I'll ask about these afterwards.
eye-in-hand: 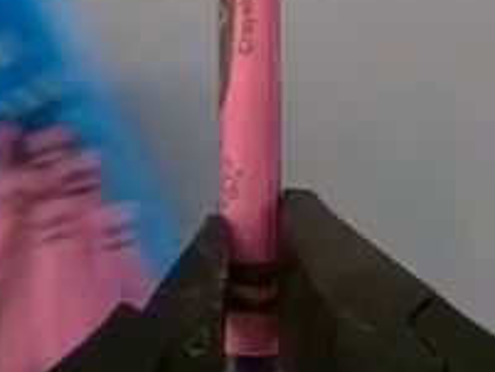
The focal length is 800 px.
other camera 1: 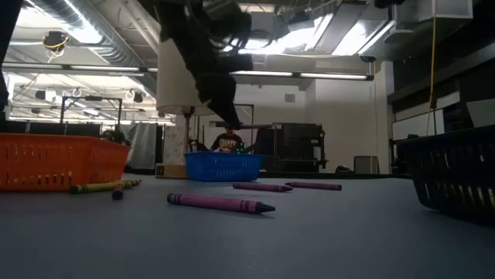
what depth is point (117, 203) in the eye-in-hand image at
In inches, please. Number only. 8.2
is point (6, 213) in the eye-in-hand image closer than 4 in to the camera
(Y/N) N
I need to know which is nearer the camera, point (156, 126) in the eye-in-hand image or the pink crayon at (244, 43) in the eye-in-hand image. pink crayon at (244, 43) in the eye-in-hand image
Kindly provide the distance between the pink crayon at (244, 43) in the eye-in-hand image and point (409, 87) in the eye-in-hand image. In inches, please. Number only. 4.5
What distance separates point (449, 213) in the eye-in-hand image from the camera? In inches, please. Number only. 8.1
